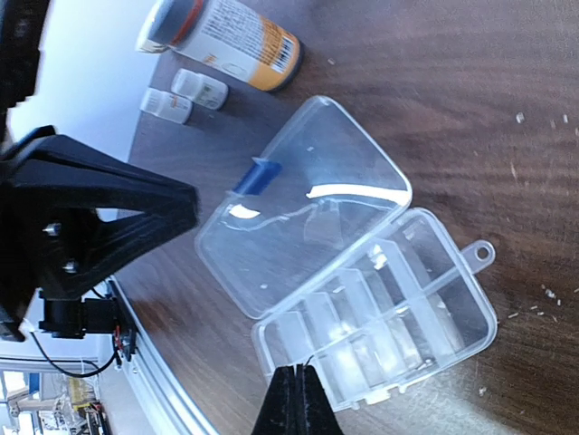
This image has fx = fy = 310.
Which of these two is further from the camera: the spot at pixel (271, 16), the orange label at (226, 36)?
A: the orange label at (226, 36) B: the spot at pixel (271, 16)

B

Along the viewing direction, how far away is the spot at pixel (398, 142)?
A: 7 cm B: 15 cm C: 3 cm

B

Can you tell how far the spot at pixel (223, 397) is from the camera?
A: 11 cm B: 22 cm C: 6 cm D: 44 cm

B

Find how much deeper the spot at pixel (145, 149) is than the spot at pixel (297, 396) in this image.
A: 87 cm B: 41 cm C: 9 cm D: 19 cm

B

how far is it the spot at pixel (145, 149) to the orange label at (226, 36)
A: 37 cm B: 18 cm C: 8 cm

A

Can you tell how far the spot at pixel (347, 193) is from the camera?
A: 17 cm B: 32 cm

A

